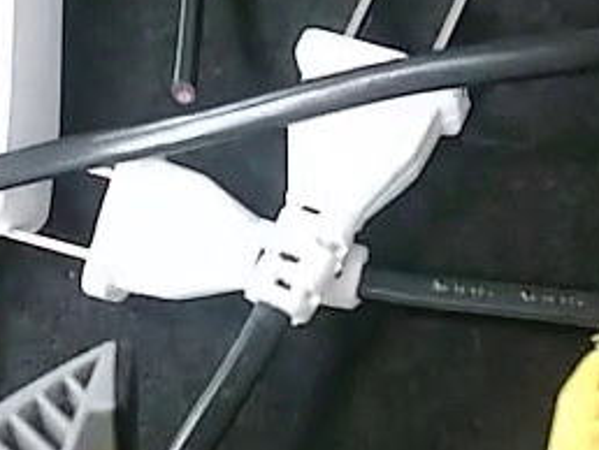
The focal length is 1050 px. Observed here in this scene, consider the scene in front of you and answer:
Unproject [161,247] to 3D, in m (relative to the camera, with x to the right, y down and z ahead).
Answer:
(-0.019, 0.003, 0.141)

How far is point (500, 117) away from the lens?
0.155m

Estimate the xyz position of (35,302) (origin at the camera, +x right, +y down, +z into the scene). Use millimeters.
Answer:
(-42, 12, 165)

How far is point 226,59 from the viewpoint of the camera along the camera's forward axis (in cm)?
16.6

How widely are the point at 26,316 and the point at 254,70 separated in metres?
0.053

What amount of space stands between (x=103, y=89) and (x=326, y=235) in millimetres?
54

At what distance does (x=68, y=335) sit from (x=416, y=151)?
6.3 centimetres

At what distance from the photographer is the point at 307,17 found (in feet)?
0.538

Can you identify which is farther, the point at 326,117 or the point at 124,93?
the point at 124,93

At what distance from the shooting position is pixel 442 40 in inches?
6.21

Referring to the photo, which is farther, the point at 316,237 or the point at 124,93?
the point at 124,93

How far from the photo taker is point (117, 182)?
143 millimetres

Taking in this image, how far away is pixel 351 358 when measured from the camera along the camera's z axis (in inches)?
6.01

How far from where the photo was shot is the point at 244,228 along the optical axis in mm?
140

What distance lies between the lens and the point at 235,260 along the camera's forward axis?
0.139 metres

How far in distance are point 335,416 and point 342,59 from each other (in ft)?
0.165
